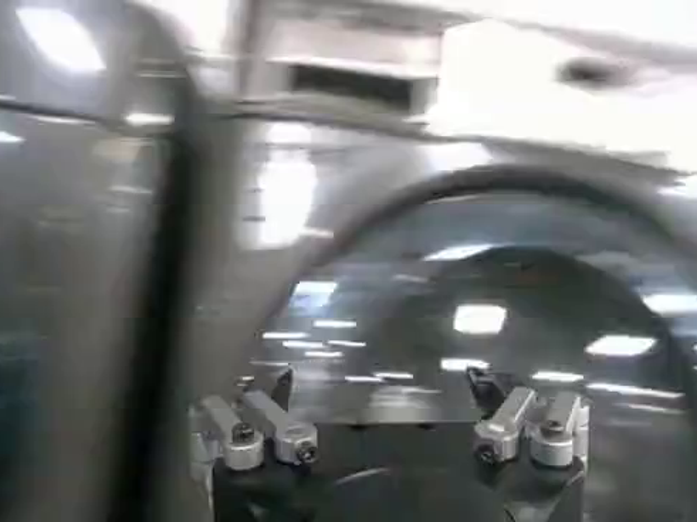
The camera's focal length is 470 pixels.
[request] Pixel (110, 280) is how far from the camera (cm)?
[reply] 39.2
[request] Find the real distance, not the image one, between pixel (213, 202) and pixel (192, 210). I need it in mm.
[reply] 22
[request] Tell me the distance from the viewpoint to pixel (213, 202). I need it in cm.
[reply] 40.8
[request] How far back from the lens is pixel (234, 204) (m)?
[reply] 0.403
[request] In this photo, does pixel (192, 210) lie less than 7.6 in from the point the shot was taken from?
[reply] No
